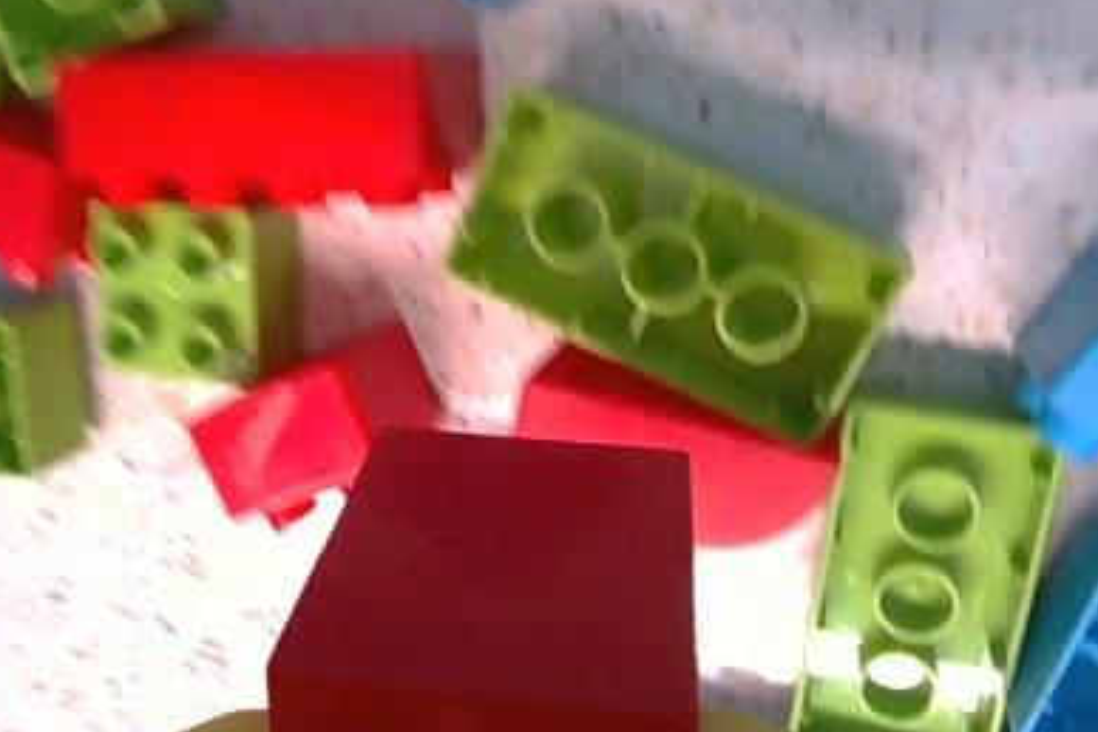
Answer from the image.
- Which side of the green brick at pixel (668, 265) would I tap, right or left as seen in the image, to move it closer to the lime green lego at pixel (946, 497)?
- left
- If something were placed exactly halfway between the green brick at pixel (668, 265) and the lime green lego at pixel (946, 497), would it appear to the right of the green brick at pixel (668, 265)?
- yes
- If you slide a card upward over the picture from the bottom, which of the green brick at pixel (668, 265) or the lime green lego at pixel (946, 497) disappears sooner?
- the lime green lego
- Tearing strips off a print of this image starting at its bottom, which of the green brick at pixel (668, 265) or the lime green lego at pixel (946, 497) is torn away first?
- the lime green lego
